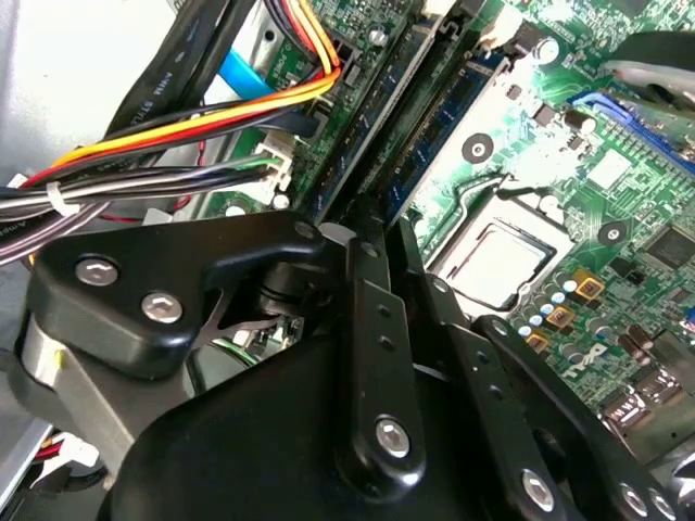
Distance of the long narrow blue circuit-board stick @ <430, 137> from the lens (cm)? Answer in JSON. -> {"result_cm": 14.4}
please estimate depth for the spot at <382, 326>
(in cm) Answer in JSON. -> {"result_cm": 9.1}
Going by depth from the camera, is the spot at <27, 190> the nearer one relative to the spot at <469, 207>? Answer in JSON. -> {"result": true}
Range to the spot at <264, 111> (cm)? Answer in JSON. -> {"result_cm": 11.1}
distance from camera to the spot at <101, 377> (cm)? Answer in JSON. -> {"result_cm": 6.9}
How far back from the lens is the spot at <36, 182> (cm)? Answer in JSON. -> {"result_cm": 10.8}
Could you estimate how far the spot at <655, 401> is from the camera (cm)? Answer in JSON. -> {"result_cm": 22.8}
